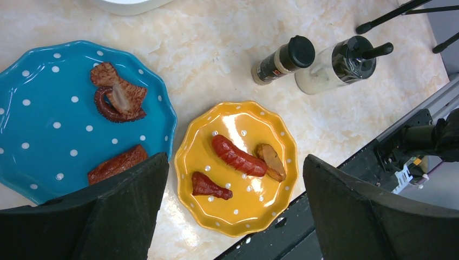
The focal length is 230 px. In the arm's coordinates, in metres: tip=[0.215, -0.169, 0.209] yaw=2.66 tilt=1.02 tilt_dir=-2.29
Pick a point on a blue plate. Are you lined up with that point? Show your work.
Blue plate: at (59, 138)
Where the gripper would land if lowered vertically: (184, 156)
Error right in the picture ≈ -0.147 m
Error up in the picture ≈ 0.022 m
Picture right, in the arm's axes = (cos(yaw), sin(yaw)) = (cos(2.66), sin(2.66)) = (-0.886, 0.463)
Picture up, in the arm's axes = (-sin(yaw), cos(yaw)) = (-0.463, -0.886)
Move = error right × picture right + error up × picture up = -0.147 × (-0.886, 0.463) + 0.022 × (-0.463, -0.886) = (0.120, -0.088) m
Goal = tip + move = (0.215, -0.169) + (0.120, -0.088) = (0.335, -0.257) m
Distance to move = √(0.120² + (-0.088)²) = 0.149 m
Lined up (within 0.02 m)? 0.149 ≥ 0.02, so no
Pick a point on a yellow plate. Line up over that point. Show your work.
Yellow plate: at (240, 216)
Where the gripper would land if lowered vertically: (184, 156)
Error right in the picture ≈ 0.087 m
Error up in the picture ≈ -0.088 m
Picture right, in the arm's axes = (cos(yaw), sin(yaw)) = (cos(2.66), sin(2.66)) = (-0.886, 0.463)
Picture up, in the arm's axes = (-sin(yaw), cos(yaw)) = (-0.463, -0.886)
Move = error right × picture right + error up × picture up = 0.087 × (-0.886, 0.463) + (-0.088) × (-0.463, -0.886) = (-0.036, 0.118) m
Goal = tip + move = (0.215, -0.169) + (-0.036, 0.118) = (0.179, -0.051) m
Distance to move = √((-0.036)² + 0.118²) = 0.123 m
Lined up before moving (within 0.02 m)? 0.123 ≥ 0.02, so no
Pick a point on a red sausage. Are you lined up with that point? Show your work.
Red sausage: at (238, 159)
Where the gripper would land if lowered vertically: (184, 156)
Error right in the picture ≈ 0.070 m
Error up in the picture ≈ -0.003 m
Picture right, in the arm's axes = (cos(yaw), sin(yaw)) = (cos(2.66), sin(2.66)) = (-0.886, 0.463)
Picture up, in the arm's axes = (-sin(yaw), cos(yaw)) = (-0.463, -0.886)
Move = error right × picture right + error up × picture up = 0.070 × (-0.886, 0.463) + (-0.003) × (-0.463, -0.886) = (-0.061, 0.035) m
Goal = tip + move = (0.215, -0.169) + (-0.061, 0.035) = (0.154, -0.134) m
Distance to move = √((-0.061)² + 0.035²) = 0.070 m
Lined up (within 0.02 m)? 0.070 ≥ 0.02, so no
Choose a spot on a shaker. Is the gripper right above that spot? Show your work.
Shaker: at (343, 66)
Where the gripper would land if lowered vertically: (184, 156)
Error right in the picture ≈ 0.197 m
Error up in the picture ≈ 0.124 m
Picture right, in the arm's axes = (cos(yaw), sin(yaw)) = (cos(2.66), sin(2.66)) = (-0.886, 0.463)
Picture up, in the arm's axes = (-sin(yaw), cos(yaw)) = (-0.463, -0.886)
Move = error right × picture right + error up × picture up = 0.197 × (-0.886, 0.463) + 0.124 × (-0.463, -0.886) = (-0.232, -0.019) m
Goal = tip + move = (0.215, -0.169) + (-0.232, -0.019) = (-0.017, -0.188) m
Distance to move = √((-0.232)² + (-0.019)²) = 0.233 m
Lined up (within 0.02 m)? 0.233 ≥ 0.02, so no
